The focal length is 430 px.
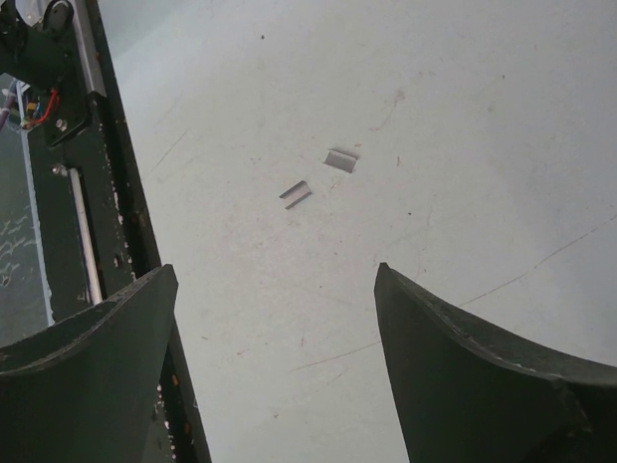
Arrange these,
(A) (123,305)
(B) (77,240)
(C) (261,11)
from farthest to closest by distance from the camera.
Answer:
(B) (77,240) → (C) (261,11) → (A) (123,305)

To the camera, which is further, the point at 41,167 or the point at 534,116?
the point at 41,167

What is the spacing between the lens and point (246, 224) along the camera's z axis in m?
0.388

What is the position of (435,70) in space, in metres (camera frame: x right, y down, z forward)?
(0.101, -0.130, 0.351)

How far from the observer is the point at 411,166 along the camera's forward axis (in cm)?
34.4

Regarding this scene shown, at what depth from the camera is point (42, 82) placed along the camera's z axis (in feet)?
1.618

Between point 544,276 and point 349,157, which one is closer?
point 544,276

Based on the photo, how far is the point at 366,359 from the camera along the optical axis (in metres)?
0.329

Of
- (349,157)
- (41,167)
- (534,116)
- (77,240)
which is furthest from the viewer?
(41,167)

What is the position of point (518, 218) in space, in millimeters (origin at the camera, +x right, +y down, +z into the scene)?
(147, -9, 310)

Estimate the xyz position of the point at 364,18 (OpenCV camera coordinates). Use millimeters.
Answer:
(49, -189, 383)

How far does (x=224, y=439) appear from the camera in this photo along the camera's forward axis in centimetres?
35.8

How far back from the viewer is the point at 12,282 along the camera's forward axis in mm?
485

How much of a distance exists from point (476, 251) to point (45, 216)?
0.463 metres

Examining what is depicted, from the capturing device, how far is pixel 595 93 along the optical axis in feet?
1.008

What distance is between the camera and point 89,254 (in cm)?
44.9

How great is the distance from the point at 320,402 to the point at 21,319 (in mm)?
365

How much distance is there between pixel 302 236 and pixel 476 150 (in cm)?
15.1

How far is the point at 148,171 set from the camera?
444mm

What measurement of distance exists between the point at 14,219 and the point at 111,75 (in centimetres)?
21.6

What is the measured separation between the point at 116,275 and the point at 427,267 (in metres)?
0.306

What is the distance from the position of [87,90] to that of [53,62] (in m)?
0.053

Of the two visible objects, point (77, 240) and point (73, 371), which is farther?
point (77, 240)
